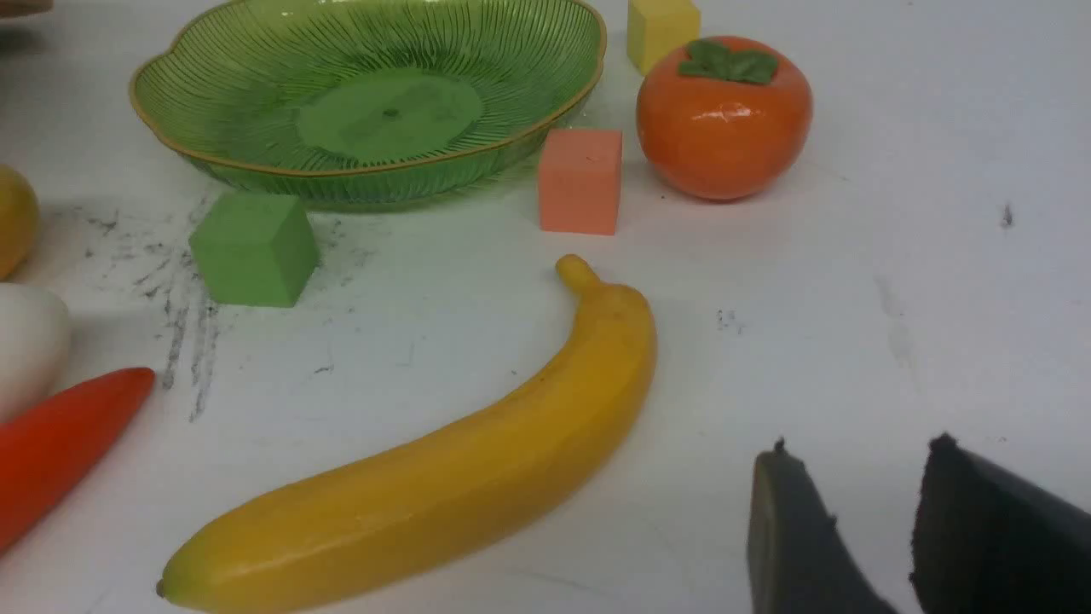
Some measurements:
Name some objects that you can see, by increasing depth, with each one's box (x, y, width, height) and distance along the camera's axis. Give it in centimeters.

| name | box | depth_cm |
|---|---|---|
| yellow banana | [157, 255, 499, 359] | 22.2 |
| red chili pepper | [0, 368, 155, 185] | 24.9 |
| white egg | [0, 283, 72, 141] | 28.5 |
| green cube | [189, 193, 130, 114] | 30.9 |
| orange persimmon | [637, 37, 176, 163] | 32.7 |
| salmon pink cube | [538, 129, 84, 106] | 33.4 |
| green plate | [130, 0, 476, 211] | 45.4 |

